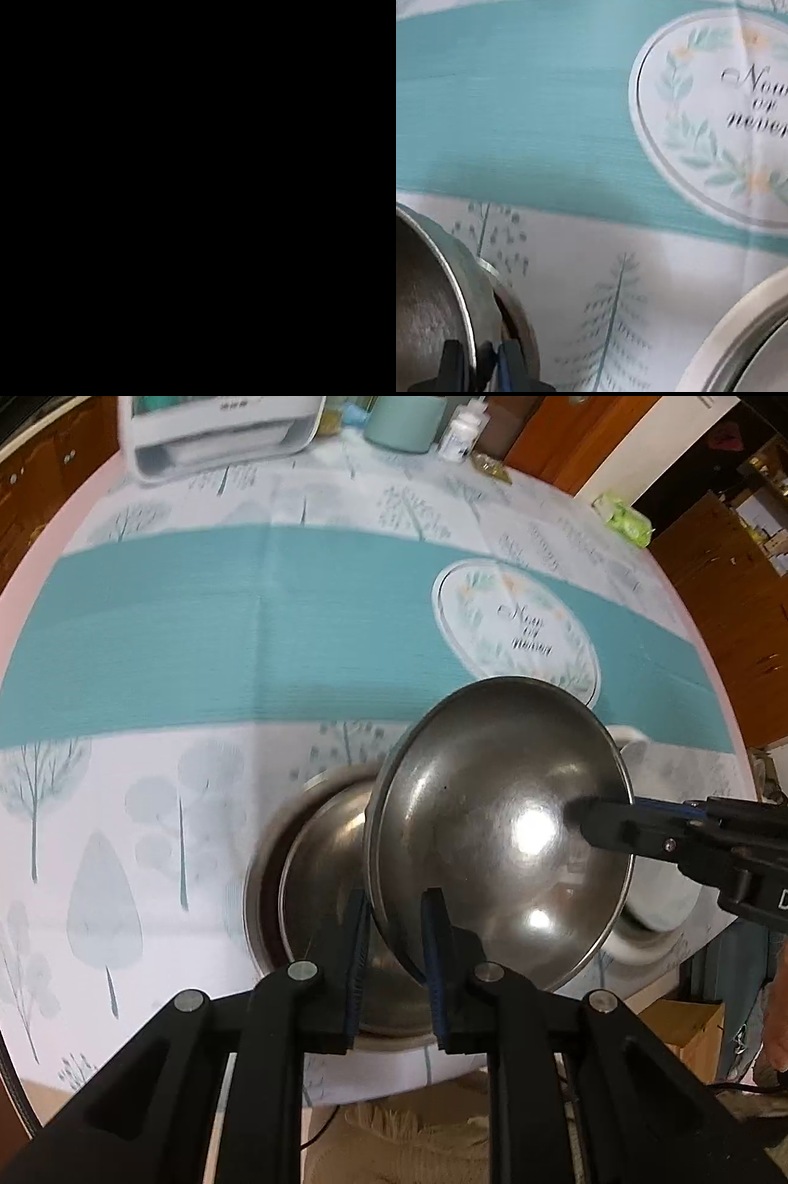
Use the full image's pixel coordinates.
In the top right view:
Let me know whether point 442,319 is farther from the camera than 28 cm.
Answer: No
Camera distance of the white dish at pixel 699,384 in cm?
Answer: 18.5 cm
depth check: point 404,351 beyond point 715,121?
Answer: No
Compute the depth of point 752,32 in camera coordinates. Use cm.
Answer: 29.1 cm
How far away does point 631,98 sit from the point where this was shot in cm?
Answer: 28.2 cm
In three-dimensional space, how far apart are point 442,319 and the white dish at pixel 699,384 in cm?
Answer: 14.2 cm
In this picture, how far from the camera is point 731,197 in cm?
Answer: 24.2 cm
